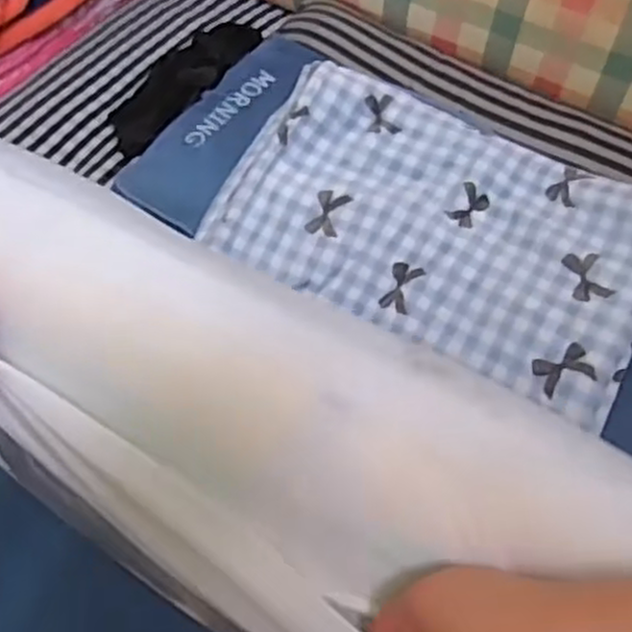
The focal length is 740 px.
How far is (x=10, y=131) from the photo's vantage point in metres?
1.007

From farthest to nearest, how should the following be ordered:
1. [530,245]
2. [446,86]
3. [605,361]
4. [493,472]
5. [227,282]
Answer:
[446,86]
[530,245]
[605,361]
[227,282]
[493,472]

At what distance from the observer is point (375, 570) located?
39.5 centimetres

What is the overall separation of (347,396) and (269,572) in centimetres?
10.1

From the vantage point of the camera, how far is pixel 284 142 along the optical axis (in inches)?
31.67

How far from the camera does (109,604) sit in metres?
0.672

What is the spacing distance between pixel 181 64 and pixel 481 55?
0.384 m

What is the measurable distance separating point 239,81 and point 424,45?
251 millimetres

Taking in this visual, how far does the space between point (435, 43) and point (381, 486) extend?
740 mm

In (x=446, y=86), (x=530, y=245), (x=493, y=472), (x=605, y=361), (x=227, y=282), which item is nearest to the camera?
(x=493, y=472)

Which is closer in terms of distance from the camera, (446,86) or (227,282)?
(227,282)

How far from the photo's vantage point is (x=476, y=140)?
777 mm

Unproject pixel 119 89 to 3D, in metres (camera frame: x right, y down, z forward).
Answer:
(-0.264, -0.311, 1.044)

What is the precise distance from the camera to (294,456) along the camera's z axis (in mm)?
404

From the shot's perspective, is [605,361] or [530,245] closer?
[605,361]

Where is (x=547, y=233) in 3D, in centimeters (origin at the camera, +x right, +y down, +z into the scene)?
(23.2, -8.2, 71.7)

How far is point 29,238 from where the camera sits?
1.501 ft

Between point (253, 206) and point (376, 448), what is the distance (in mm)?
461

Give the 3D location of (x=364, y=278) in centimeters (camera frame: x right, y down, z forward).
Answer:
(5.1, -3.9, 75.3)

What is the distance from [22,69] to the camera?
3.505 ft

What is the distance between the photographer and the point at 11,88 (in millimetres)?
1069

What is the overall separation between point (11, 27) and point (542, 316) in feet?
2.549

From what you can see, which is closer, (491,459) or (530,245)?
(491,459)
